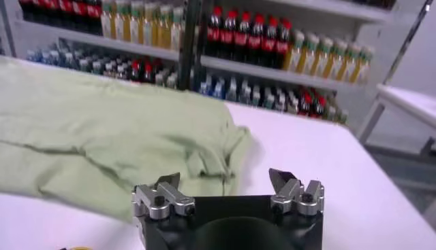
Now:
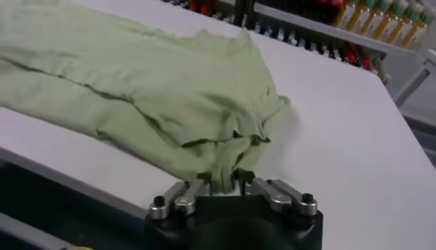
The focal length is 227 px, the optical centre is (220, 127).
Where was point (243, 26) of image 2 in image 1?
[192, 79]
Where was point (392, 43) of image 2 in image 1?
[342, 80]
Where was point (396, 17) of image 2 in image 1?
[339, 57]
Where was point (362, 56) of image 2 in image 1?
[316, 95]
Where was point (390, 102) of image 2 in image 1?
[372, 165]
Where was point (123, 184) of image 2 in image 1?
out of view
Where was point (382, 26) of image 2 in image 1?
[329, 66]
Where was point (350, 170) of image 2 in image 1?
out of view
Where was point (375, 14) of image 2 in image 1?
[320, 56]
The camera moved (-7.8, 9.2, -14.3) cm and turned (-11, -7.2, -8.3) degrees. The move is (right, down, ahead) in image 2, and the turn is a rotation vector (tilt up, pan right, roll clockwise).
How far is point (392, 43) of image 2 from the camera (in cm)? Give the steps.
Same point in image 1: (342, 80)
Lens distortion: small
Without the rotation = (342, 80) rotated by (11, 7.2, 8.3) degrees = (400, 49)
Shift in x = 400 - 392 = 8 px, too small to triangulate
Depth: about 117.2 cm
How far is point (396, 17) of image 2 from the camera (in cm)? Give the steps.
Same point in image 1: (339, 57)
Lens distortion: small
Without the rotation = (339, 57) rotated by (11, 7.2, 8.3) degrees = (404, 21)
Shift in x = 404 - 396 = 8 px, too small to triangulate
Depth: about 111.1 cm
